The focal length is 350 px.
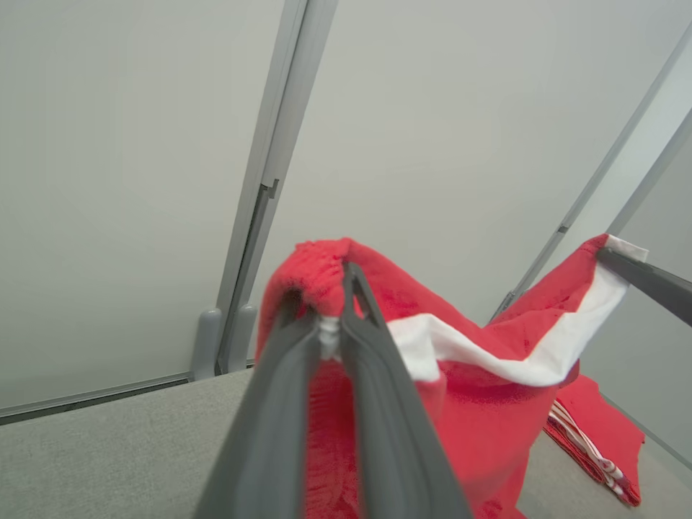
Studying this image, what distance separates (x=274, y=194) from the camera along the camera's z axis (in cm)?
59.1

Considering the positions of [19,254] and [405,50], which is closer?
[19,254]

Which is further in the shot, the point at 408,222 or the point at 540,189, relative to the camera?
the point at 540,189

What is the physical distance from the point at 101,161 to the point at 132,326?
0.289 m

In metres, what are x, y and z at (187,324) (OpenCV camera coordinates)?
(-0.291, 0.118, 0.646)

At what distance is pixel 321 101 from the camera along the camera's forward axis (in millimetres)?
542

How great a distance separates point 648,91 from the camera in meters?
0.992

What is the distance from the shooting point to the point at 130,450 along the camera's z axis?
29.1 centimetres

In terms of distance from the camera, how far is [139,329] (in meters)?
0.598

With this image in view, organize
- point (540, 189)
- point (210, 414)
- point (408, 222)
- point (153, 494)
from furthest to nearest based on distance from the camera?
point (540, 189), point (408, 222), point (210, 414), point (153, 494)

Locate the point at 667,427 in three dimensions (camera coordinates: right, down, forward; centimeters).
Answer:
(94.3, 49.6, 102.7)

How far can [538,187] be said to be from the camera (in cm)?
101.1

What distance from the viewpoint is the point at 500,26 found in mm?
630

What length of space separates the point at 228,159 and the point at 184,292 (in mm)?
246

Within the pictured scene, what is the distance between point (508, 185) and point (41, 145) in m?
0.950

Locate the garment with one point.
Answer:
(490, 404)

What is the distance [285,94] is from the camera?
0.510 m

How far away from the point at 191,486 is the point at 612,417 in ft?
1.881
